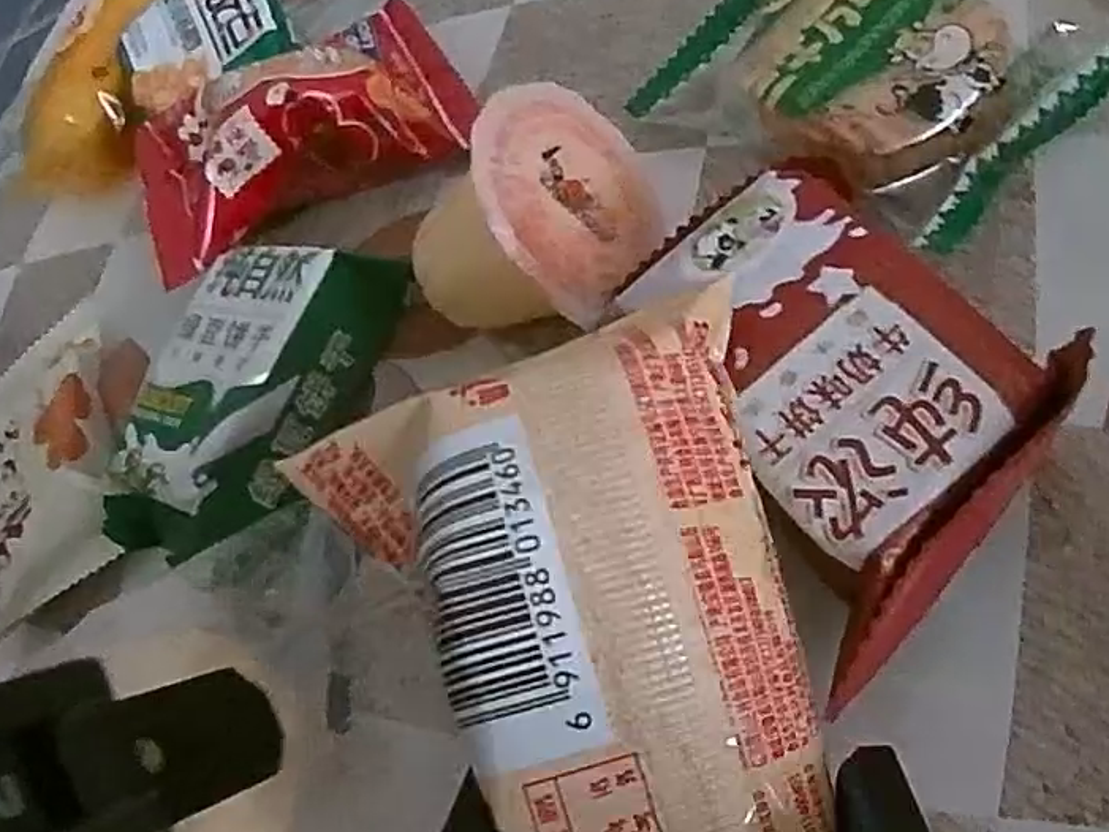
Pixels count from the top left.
The barcode seen at x=505, y=600 is fixed in place. Closer to the camera or farther from it: which way does the jelly cup seen at x=548, y=206 have to go to reach it?
Answer: closer
State whether the barcode seen at x=505, y=600 lies to the right or left of the red-and-white milk biscuit pack seen at x=864, y=412 as seen in the image.
Answer: left
In comparison with the red-and-white milk biscuit pack seen at x=864, y=412, is the jelly cup seen at x=548, y=206 positioned left or right in the photo?
Answer: left
If someone slid the red-and-white milk biscuit pack seen at x=864, y=412 over to the barcode seen at x=505, y=600, would it travel up or down in the frame?
Answer: down
Where is the jelly cup seen at x=548, y=206 vertically in the frame compared to the red-and-white milk biscuit pack seen at x=864, y=412, up or down?
Answer: up
